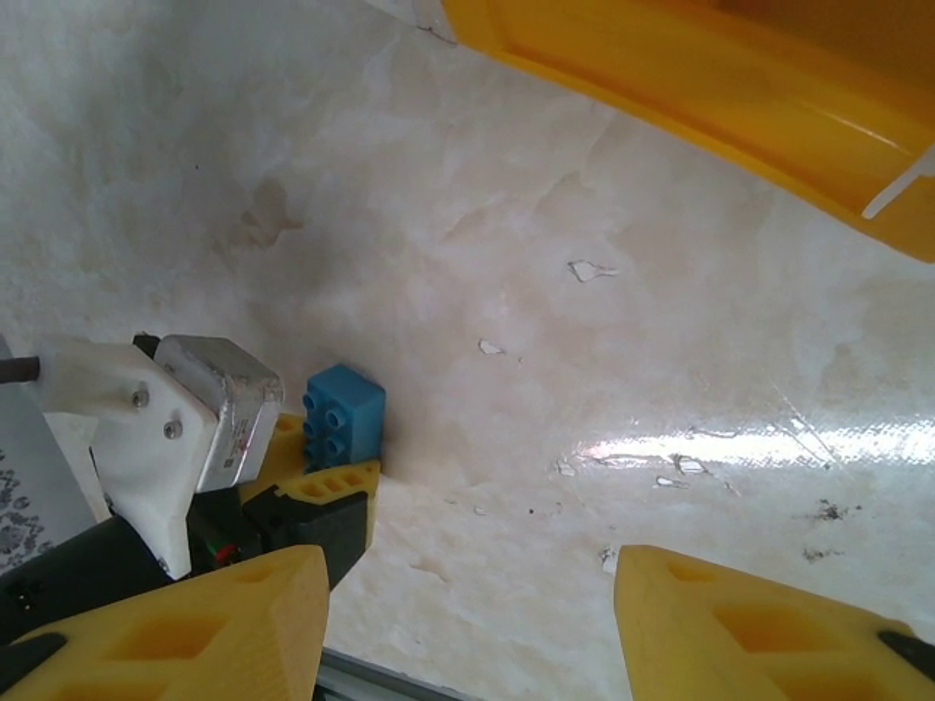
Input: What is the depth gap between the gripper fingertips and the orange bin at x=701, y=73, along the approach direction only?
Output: I'd say 5.5cm.
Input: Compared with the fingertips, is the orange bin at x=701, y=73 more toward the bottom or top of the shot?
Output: The orange bin at x=701, y=73 is closer to the top edge than the fingertips.
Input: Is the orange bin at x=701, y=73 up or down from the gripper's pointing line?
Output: Shift up.
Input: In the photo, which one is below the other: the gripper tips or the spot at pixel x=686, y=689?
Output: In the photo, the spot at pixel x=686, y=689 is below the gripper tips.
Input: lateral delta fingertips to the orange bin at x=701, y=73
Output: That's 4.5cm right.
